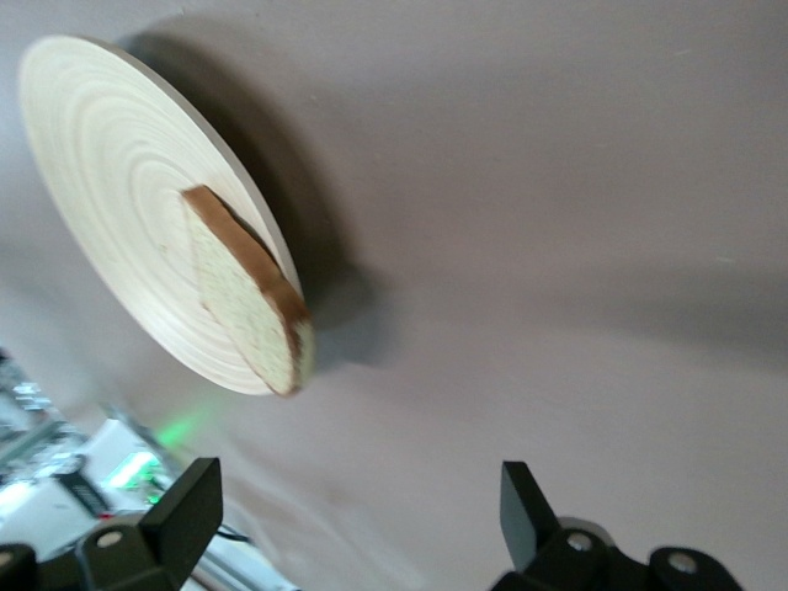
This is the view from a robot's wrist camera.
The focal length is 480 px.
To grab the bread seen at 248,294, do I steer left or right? Left
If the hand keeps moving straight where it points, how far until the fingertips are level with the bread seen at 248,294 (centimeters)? 15.0 cm
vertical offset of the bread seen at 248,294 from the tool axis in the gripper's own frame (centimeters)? Up by 4.5 cm
